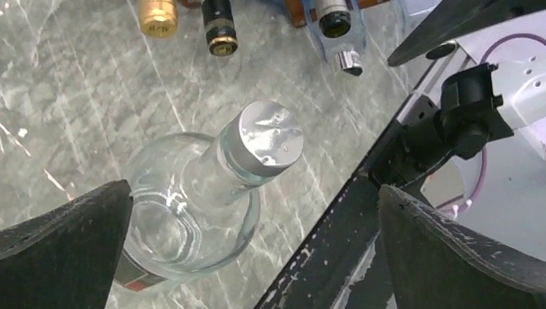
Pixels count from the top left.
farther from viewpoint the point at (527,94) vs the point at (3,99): point at (527,94)
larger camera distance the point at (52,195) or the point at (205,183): point at (52,195)
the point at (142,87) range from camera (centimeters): 43.4
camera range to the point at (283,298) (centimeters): 42.7
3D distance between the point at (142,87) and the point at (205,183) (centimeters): 24.9
